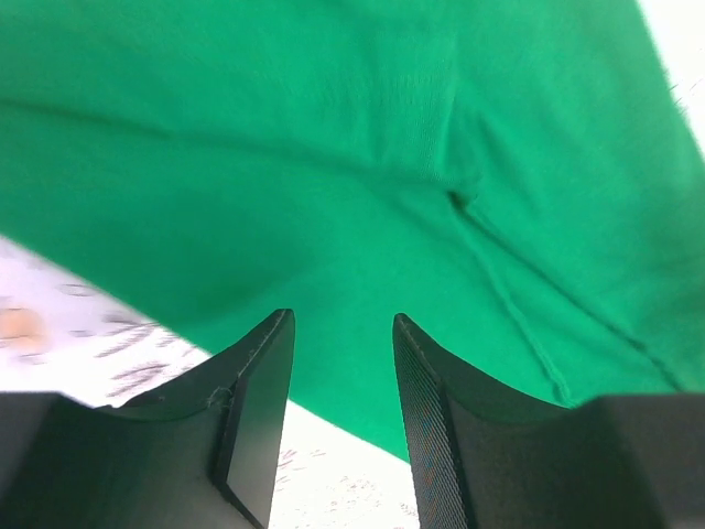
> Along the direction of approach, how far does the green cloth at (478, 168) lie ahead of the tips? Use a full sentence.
The forward distance from the fingertips along the gripper's axis to the green cloth at (478, 168) is 75mm.
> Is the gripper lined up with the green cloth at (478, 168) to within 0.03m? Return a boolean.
false
